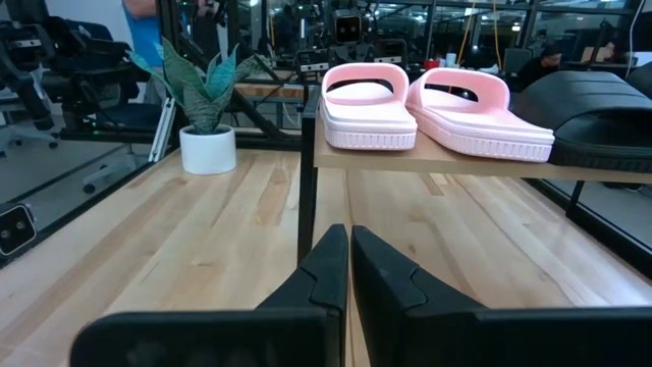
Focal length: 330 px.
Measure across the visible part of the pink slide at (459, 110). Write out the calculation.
True size ≈ 12.1 cm
Edges: (407, 102), (525, 121)
Size in pixels = sqrt((525 - 407)^2 + (121 - 102)^2) = 120 px
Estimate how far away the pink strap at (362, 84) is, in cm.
36.1
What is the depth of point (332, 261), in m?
0.078
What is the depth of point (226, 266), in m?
0.371
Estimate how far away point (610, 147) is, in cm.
24.9
